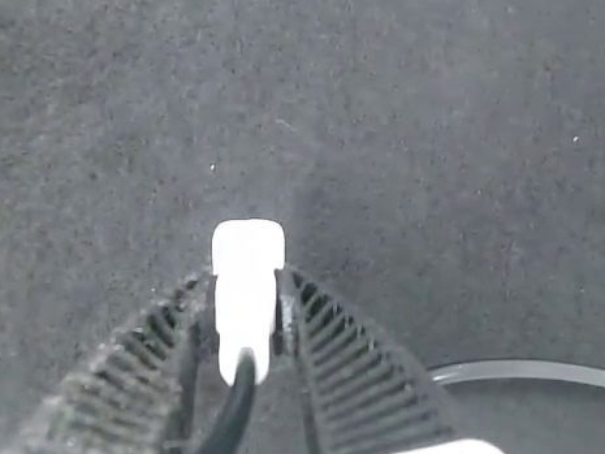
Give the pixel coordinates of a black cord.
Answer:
[217,440]

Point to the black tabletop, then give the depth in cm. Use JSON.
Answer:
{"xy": [72, 64], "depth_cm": 16.0}

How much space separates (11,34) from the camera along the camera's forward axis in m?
0.16

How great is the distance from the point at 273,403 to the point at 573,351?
0.291 ft

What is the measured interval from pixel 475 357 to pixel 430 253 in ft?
0.11

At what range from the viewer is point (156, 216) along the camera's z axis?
16.1 cm

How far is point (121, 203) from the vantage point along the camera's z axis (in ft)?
0.53

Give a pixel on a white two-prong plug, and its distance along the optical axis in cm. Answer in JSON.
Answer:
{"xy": [247, 279], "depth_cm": 12.3}

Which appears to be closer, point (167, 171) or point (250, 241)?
point (250, 241)

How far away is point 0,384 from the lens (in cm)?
15.5

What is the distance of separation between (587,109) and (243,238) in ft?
0.39

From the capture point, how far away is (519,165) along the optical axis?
0.18 m

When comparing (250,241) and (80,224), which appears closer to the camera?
(250,241)

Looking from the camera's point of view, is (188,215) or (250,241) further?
(188,215)

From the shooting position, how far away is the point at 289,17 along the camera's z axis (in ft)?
0.55

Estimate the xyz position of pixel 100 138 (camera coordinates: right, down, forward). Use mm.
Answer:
(-55, -24, 160)

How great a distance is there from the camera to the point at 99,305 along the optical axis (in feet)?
0.52

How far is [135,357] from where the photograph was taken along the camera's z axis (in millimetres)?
99

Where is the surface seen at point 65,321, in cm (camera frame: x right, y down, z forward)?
(-6.3, 2.5, 15.7)
